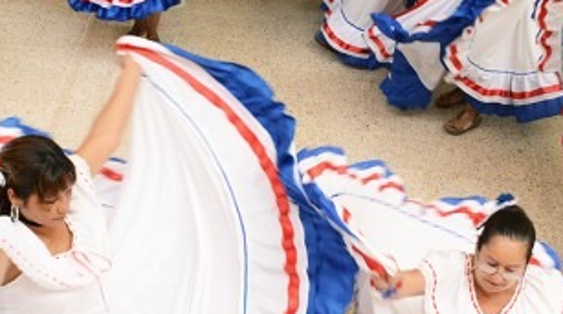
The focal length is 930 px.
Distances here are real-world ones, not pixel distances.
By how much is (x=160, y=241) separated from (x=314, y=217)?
1.41 feet

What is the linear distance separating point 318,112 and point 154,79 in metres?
2.20

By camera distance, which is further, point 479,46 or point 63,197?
point 479,46

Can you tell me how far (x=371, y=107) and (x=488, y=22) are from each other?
0.73 meters

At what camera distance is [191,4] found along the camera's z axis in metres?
5.32

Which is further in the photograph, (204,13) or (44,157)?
(204,13)

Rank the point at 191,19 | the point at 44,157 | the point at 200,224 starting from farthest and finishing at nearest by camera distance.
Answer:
1. the point at 191,19
2. the point at 200,224
3. the point at 44,157

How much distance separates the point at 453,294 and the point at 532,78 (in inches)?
78.3

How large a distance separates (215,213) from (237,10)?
315cm

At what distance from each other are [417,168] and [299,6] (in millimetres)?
1625

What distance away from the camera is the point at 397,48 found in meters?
4.31

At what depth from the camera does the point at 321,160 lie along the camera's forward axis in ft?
9.42

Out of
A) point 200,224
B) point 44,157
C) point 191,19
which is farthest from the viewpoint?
point 191,19

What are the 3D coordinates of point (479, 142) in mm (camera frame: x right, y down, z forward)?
(888, -71, 4320)

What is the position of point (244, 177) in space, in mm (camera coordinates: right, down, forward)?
(-88, 47, 2215)

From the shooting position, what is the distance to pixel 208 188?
2268 millimetres

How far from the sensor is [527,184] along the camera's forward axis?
13.4 ft

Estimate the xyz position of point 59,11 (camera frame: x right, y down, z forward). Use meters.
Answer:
(-1.24, -0.81, 5.10)

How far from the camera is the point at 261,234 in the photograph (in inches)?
87.6

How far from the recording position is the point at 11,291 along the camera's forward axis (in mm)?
2027

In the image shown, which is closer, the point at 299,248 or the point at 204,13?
the point at 299,248

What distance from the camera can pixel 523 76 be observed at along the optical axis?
13.3 ft

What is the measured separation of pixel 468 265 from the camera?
2298 millimetres
